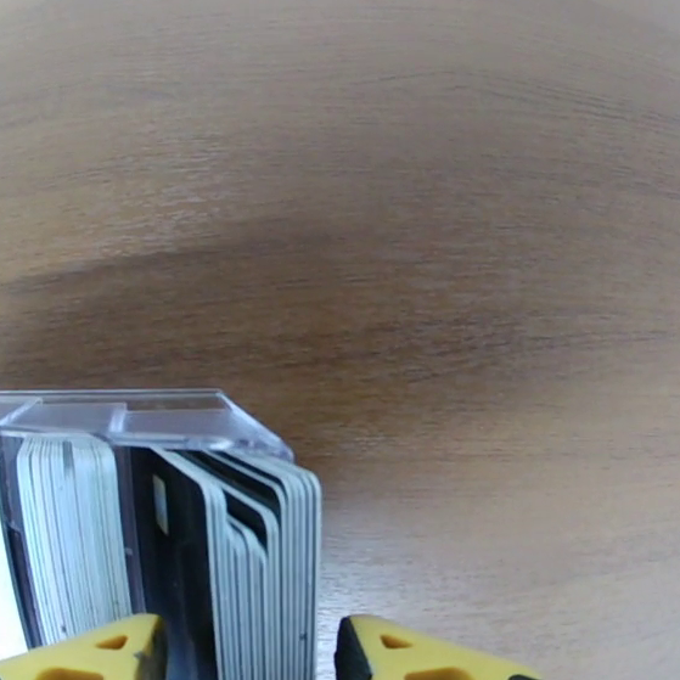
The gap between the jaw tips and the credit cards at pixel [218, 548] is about 2.5 centimeters.
